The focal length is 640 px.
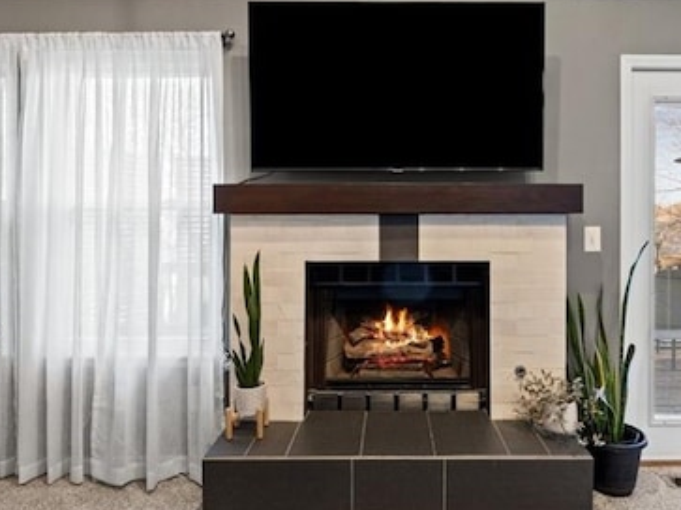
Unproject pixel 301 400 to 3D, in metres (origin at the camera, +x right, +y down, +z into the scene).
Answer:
(-0.17, 0.65, 2.96)

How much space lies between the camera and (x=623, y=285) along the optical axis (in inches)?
118

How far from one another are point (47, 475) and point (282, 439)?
3.85 feet

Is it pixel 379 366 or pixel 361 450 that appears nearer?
pixel 361 450

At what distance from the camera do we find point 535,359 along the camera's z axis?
113 inches

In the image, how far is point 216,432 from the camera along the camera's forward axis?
3.04 metres

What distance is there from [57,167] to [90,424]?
1178 millimetres

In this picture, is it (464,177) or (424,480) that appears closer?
(424,480)

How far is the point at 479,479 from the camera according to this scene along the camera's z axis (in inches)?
96.4

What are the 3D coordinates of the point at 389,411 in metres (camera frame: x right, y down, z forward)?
(0.23, 0.71, 2.97)

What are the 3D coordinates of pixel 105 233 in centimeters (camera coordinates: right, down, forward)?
(-105, -10, 302)

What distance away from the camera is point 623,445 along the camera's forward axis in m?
2.69

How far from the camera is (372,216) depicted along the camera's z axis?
2931 millimetres

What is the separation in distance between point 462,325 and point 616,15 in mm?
1651

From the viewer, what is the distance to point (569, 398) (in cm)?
270

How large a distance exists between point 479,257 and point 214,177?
126cm

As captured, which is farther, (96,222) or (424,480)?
(96,222)

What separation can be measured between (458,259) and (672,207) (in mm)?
1096

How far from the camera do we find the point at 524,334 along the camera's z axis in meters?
2.89

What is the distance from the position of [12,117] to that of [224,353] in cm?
145

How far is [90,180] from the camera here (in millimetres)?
3032
